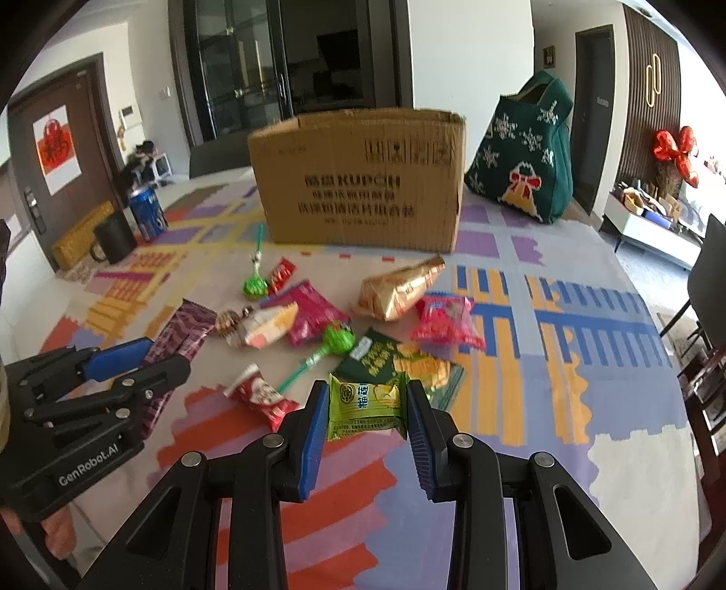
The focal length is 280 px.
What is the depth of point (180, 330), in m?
0.14
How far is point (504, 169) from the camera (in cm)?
34.5
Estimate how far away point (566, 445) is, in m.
0.15
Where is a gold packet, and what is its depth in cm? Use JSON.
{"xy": [386, 296], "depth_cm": 21.1}
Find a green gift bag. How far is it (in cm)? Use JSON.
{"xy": [520, 166], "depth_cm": 32.6}
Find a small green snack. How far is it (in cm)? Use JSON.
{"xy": [359, 406], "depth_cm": 10.3}
